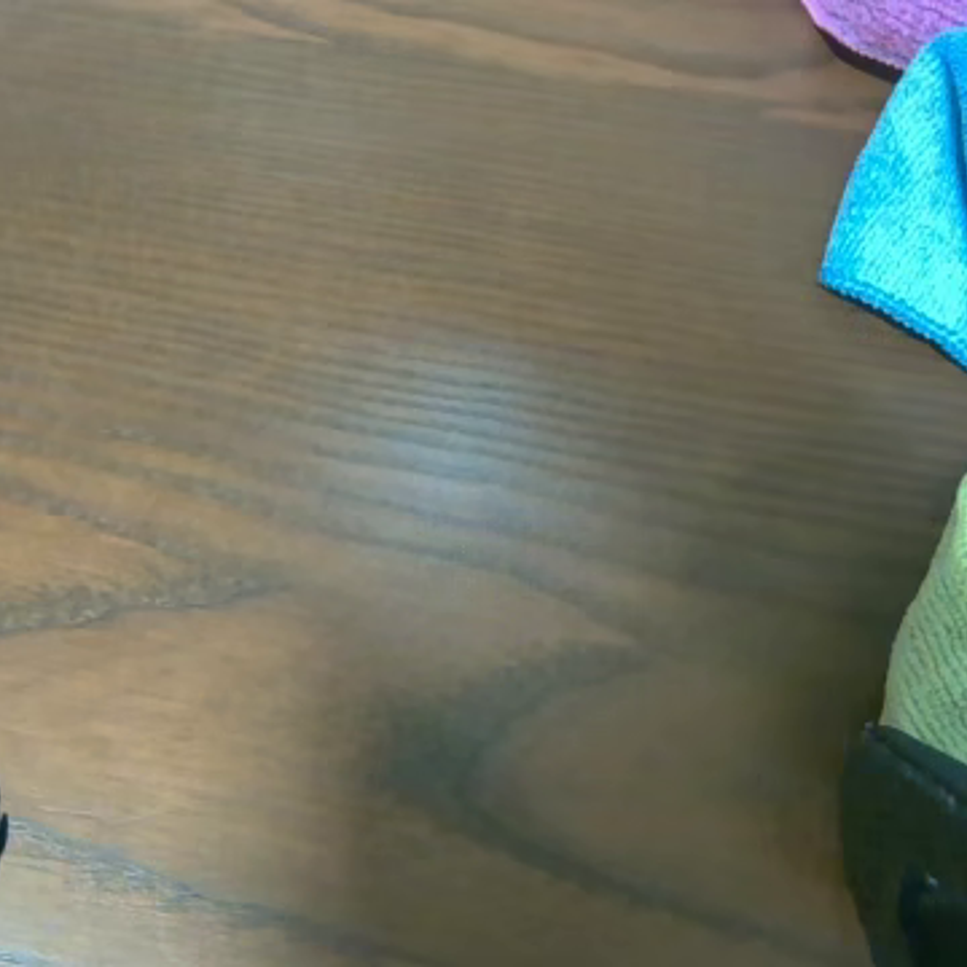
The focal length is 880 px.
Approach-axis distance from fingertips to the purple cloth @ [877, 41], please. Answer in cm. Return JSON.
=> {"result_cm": 22.7}
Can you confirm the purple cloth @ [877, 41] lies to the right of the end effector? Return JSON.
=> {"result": true}
